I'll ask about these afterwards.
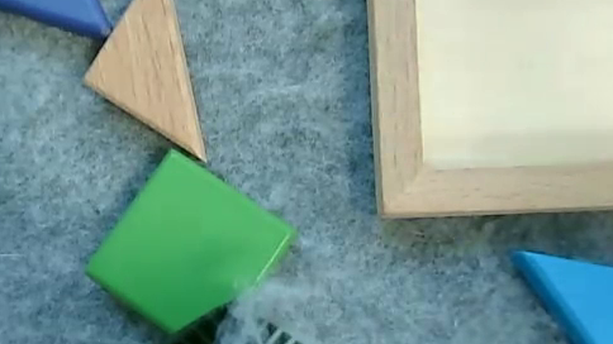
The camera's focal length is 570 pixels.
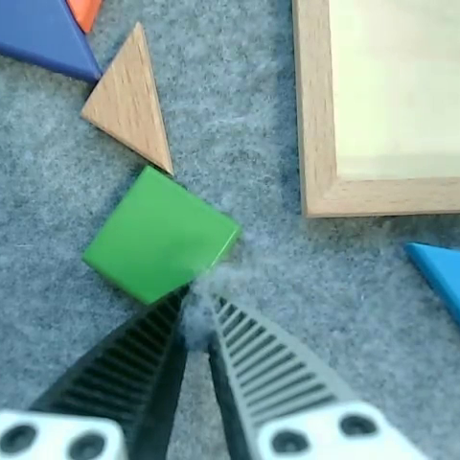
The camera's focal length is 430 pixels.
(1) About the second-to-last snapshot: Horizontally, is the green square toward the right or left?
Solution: left
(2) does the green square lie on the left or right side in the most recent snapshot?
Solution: left
